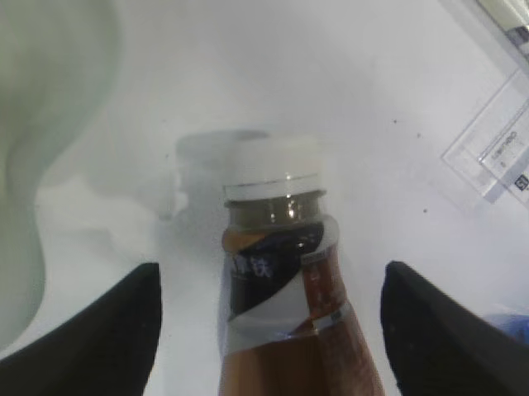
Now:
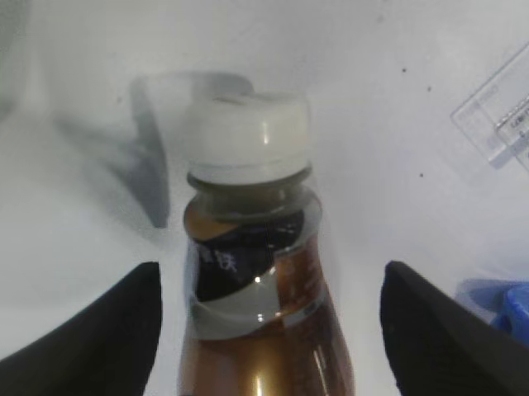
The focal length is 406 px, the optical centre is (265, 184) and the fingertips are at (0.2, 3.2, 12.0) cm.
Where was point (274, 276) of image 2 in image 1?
[302, 279]
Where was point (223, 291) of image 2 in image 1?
[259, 298]
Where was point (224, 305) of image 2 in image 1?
[261, 312]
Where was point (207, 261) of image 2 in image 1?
[244, 272]
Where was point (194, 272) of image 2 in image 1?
[231, 291]
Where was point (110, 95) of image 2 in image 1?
[160, 152]
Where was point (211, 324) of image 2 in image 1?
[250, 333]
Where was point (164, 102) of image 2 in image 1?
[204, 157]
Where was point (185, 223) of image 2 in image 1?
[224, 243]
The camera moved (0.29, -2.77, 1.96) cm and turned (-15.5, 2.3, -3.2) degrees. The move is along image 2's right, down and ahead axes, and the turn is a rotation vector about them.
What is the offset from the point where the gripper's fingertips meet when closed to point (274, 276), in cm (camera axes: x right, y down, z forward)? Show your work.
Match in image 1: (302, 279)
Lens distortion: small
With the camera's turn undone = (302, 279) rotated by (15.5, -2.3, 3.2) degrees = (283, 169)
Parallax in y = 169 - 276 = -107 px
Pixels from centre = 169 - 184 = -15 px
Depth = (focal length * move down - pixels from centre * move ahead) / parallax = (406 * (-2.77) - (-15) * 1.96) / (-107) = (-1124.62 - (-29.4)) / (-107) = -1095.22 / (-107) = 10.2 cm
Right of the camera = (x - centre x) * depth / focal length = (274 - 265) * 10.2 / 406 = 0.2 cm
Down from the camera = (y - centre y) * depth / focal length = (276 - 184) * 10.2 / 406 = 2.3 cm
From the fingertips = (right, down, depth) - fingertips = (0.2, 2.3, 10.2) - (0.2, 3.2, 12.0) = (0.0, -0.9, -1.8) cm
Would closing now pinch that exact spot? maybe
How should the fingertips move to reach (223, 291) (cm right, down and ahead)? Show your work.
Match in image 1: (259, 298)
Lens distortion: small
With the camera's turn undone = (259, 298) rotated by (15.5, -2.3, 3.2) degrees = (240, 184)
Parallax in y = 184 - 291 = -107 px
Pixels from centre = 184 - 184 = 0 px
Depth = (focal length * move down - pixels from centre * move ahead) / parallax = (406 * (-2.77) - 0 * 1.96) / (-107) = (-1124.62 - 0) / (-107) = -1124.62 / (-107) = 10.5 cm
Right of the camera = (x - centre x) * depth / focal length = (223 - 265) * 10.5 / 406 = -1.1 cm
Down from the camera = (y - centre y) * depth / focal length = (291 - 184) * 10.5 / 406 = 2.8 cm
From the fingertips = (right, down, depth) - fingertips = (-1.1, 2.8, 10.5) - (0.2, 3.2, 12.0) = (-1.3, -0.4, -1.5) cm
Would closing now pinch that exact spot? yes
